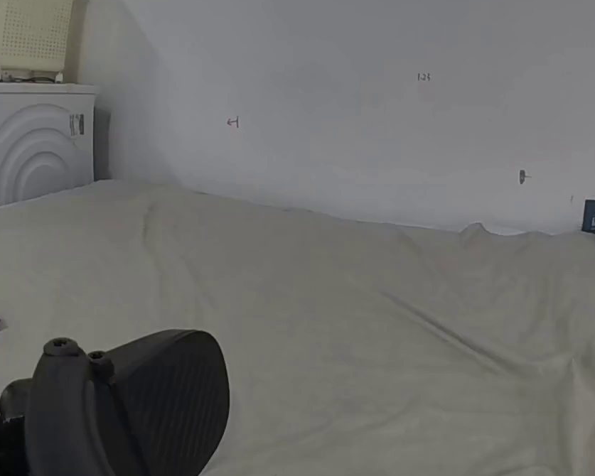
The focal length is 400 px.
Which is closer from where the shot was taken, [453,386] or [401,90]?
[453,386]

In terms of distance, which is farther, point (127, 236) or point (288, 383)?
point (127, 236)

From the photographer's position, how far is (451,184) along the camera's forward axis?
117.7cm

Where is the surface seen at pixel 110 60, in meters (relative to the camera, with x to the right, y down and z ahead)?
(-0.853, -0.674, 1.557)

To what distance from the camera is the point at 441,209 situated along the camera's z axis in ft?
3.972

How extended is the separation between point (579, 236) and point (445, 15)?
0.810 meters

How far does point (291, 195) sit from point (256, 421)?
999 millimetres

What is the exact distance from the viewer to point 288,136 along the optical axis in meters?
1.331

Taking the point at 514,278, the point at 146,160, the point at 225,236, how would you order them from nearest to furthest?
the point at 514,278
the point at 225,236
the point at 146,160

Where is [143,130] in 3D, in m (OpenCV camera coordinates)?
(-0.641, -0.385, 1.562)

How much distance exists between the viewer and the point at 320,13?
1179 millimetres

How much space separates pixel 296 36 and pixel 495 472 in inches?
50.34

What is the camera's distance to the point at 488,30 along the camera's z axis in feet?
3.280

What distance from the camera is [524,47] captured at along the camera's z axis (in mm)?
973

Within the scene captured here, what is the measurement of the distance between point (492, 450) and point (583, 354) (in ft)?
0.760

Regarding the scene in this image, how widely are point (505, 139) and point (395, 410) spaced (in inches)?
37.58

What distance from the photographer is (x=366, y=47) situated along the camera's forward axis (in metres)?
1.155

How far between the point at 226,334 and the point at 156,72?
123.3cm

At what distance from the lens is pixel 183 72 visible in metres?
1.428

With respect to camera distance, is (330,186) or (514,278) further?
(330,186)

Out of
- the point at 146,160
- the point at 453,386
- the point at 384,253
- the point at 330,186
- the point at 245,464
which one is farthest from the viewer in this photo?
the point at 146,160

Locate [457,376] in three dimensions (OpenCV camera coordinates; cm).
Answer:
(19.4, 19.2, 49.5)

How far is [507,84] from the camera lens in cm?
102.7
